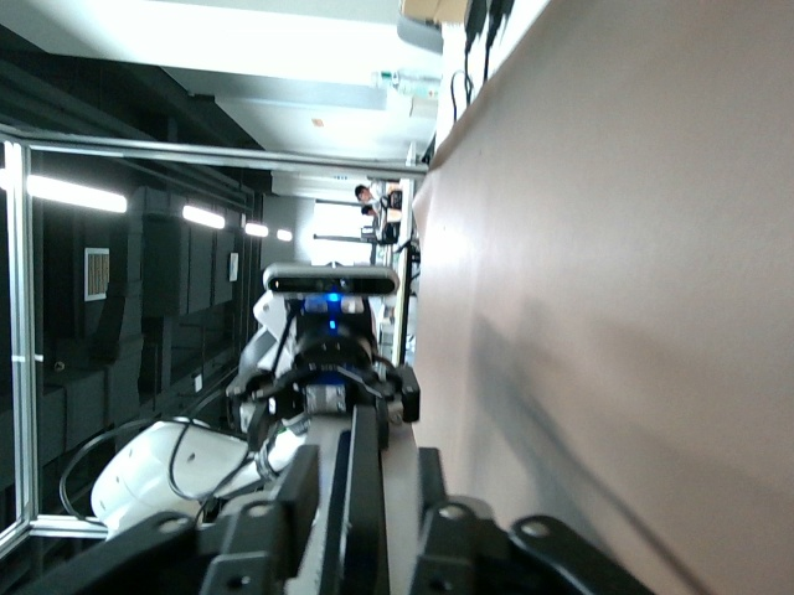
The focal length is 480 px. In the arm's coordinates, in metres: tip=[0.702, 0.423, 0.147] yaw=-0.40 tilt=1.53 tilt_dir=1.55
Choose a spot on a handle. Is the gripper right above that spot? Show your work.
Handle: at (366, 471)
Going straight down, the gripper lands at: (754, 493)
Offset right in the picture ≈ -0.008 m
Offset up in the picture ≈ 0.008 m
Picture right, in the arm's axes = (cos(yaw), sin(yaw)) = (cos(-0.40), sin(-0.40)) = (0.921, -0.389)
Picture up, in the arm's axes = (-sin(yaw), cos(yaw)) = (0.389, 0.921)
Move = offset right · picture right + offset up · picture up = -0.008 · (0.921, -0.389) + 0.008 · (0.389, 0.921) = (-0.004, 0.010) m
New position = tip + move = (0.702, 0.423) + (-0.004, 0.010) = (0.698, 0.433) m
Length of the move = √((-0.004)² + 0.010²) = 0.011 m
Lined up (within 0.02 m)? 0.011 < 0.02, so yes
